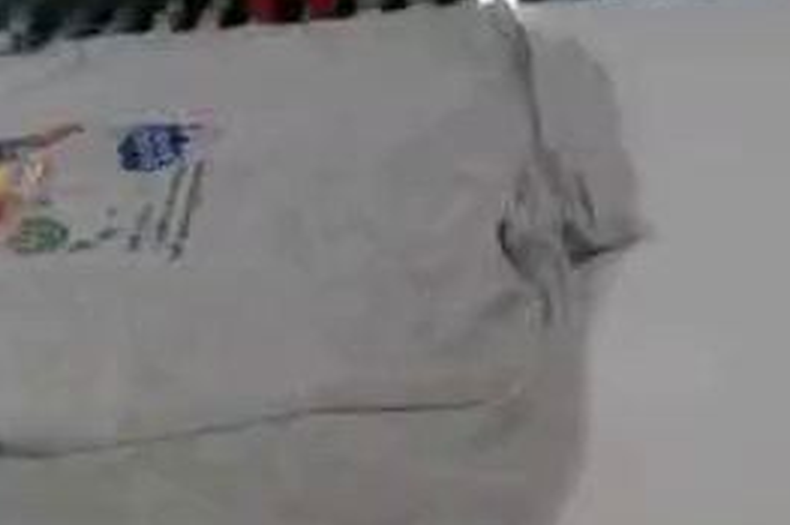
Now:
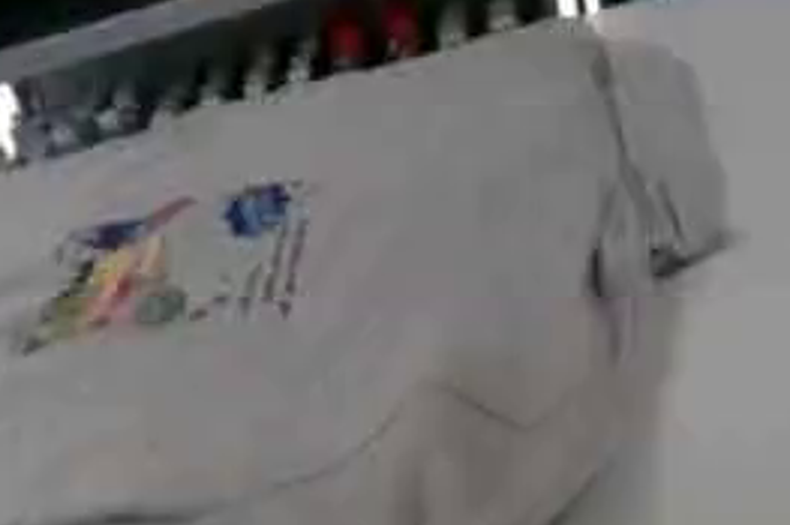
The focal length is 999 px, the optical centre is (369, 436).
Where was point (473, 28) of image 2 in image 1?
[392, 3]
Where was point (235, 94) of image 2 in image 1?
[141, 31]
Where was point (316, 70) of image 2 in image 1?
[228, 20]
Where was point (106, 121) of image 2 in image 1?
out of view
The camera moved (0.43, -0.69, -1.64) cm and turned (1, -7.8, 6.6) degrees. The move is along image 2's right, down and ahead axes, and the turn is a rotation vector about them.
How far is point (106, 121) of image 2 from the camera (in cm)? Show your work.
In image 1: out of view, so can't triangulate
Depth by eye ≈ 144.8 cm
